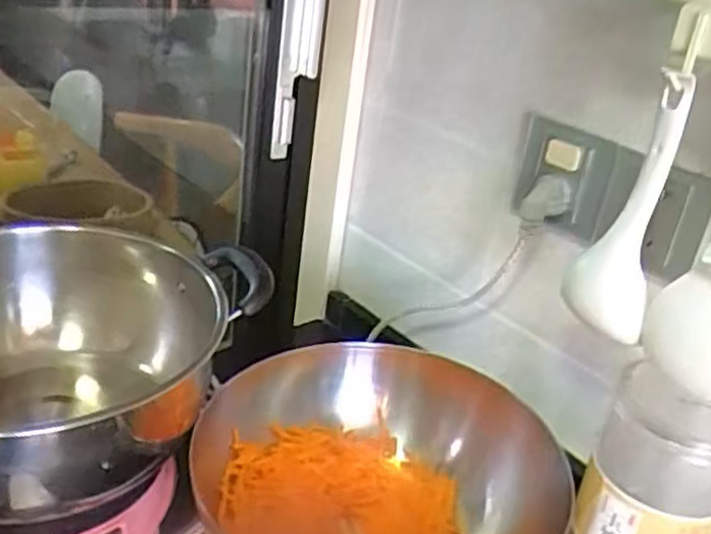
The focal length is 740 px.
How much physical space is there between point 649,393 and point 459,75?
327 millimetres

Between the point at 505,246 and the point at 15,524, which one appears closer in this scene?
the point at 15,524

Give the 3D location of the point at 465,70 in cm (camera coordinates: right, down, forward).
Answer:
(10.0, -17.9, 67.5)

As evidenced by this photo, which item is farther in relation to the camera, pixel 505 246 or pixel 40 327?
pixel 505 246

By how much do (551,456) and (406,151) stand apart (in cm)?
40.4

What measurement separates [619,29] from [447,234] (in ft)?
0.908

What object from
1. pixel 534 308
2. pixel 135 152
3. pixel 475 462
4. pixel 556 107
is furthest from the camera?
pixel 135 152

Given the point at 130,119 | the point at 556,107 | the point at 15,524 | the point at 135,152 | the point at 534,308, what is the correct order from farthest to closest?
1. the point at 130,119
2. the point at 135,152
3. the point at 534,308
4. the point at 556,107
5. the point at 15,524

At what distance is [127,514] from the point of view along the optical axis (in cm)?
54.5

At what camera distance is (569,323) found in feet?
2.175

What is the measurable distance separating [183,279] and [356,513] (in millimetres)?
241

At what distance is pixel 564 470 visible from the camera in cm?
50.8

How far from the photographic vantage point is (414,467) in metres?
0.635

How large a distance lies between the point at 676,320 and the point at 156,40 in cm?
101.5

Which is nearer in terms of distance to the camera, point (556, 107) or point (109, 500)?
point (109, 500)

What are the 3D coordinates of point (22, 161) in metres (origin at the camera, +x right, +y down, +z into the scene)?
(-0.493, -0.156, 1.082)

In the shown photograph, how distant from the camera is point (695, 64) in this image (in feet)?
1.506

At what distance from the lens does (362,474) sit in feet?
1.944

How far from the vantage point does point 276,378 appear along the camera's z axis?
1.979 feet

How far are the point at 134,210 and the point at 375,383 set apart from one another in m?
0.577

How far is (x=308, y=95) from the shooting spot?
2.811 ft

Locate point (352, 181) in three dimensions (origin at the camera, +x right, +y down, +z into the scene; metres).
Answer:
(-0.004, -0.107, 0.919)

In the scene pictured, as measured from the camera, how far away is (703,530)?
51.3 cm
